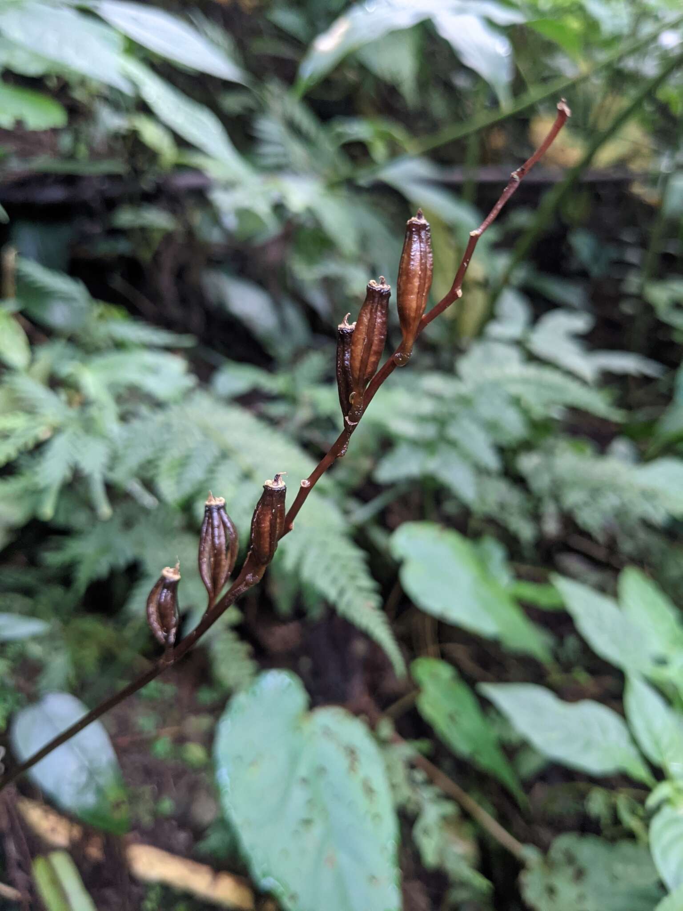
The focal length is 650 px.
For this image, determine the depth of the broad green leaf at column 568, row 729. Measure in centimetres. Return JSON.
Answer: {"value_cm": 24.9}
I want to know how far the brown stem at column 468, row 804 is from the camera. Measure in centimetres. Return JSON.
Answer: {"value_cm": 29.3}
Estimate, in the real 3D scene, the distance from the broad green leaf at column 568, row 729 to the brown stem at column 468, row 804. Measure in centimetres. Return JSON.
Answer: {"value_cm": 7.4}
